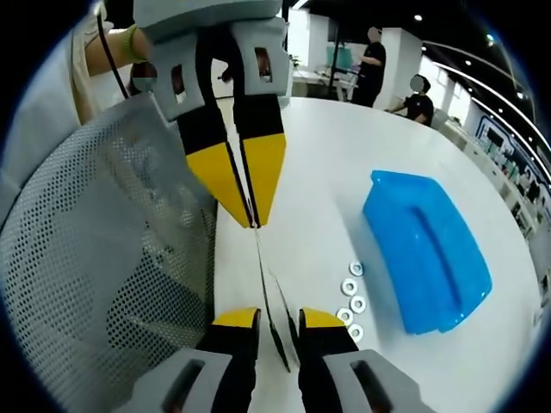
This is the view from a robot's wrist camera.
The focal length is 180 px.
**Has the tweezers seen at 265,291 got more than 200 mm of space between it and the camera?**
No.

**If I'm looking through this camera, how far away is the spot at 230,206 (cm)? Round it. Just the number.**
9

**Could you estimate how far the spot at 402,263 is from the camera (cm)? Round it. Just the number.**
13

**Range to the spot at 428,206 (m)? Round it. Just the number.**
0.19

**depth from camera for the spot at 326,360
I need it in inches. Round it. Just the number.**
2

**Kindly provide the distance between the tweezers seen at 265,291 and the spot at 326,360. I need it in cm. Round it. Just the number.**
10

